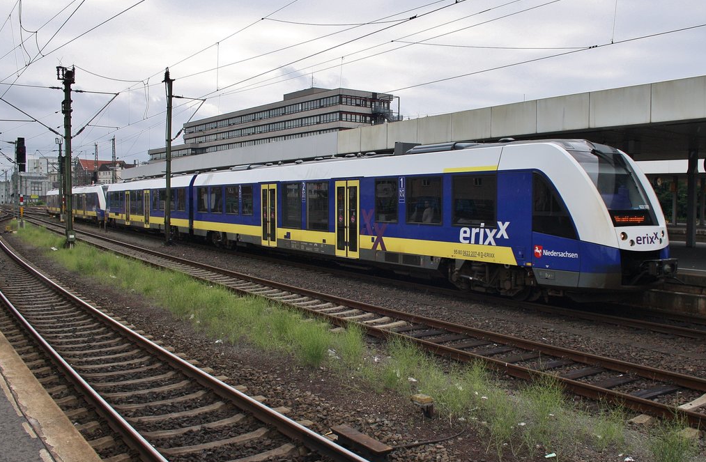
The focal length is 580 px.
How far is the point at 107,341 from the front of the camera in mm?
9143

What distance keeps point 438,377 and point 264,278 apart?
32.1ft

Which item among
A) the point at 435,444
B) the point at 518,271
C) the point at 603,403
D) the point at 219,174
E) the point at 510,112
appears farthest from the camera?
the point at 219,174

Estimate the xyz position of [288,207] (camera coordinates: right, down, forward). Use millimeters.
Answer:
(-2000, -730, 18149)

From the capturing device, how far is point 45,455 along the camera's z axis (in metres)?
4.64

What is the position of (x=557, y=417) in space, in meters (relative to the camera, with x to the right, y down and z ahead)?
(1.93, 1.76, 5.41)

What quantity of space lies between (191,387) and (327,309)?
15.4 feet

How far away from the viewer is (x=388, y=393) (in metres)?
6.50

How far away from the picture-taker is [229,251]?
23.3 m

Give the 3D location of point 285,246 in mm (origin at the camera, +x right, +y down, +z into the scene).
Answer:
(-2108, 483, 18324)

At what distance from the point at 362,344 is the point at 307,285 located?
6.49 m

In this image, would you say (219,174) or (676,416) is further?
(219,174)

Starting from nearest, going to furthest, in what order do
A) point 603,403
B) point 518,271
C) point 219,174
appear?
1. point 603,403
2. point 518,271
3. point 219,174

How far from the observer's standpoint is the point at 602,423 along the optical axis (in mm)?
5196

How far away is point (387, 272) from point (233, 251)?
8.60m

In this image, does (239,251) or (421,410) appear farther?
(239,251)

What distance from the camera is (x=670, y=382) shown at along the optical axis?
22.1ft

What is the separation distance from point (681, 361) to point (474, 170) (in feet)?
17.4

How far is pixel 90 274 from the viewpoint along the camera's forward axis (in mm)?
17130

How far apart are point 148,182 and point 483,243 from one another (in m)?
23.6

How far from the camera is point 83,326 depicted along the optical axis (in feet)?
33.9

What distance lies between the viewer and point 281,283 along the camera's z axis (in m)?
14.6

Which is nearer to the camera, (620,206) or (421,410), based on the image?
(421,410)
